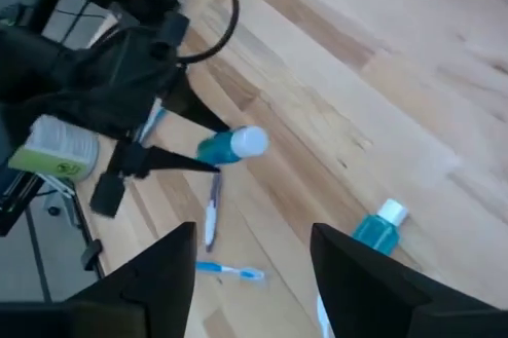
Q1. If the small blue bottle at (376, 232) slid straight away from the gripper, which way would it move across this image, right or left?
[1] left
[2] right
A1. 2

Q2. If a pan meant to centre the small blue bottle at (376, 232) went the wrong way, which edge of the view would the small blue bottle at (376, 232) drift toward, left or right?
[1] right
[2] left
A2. 1

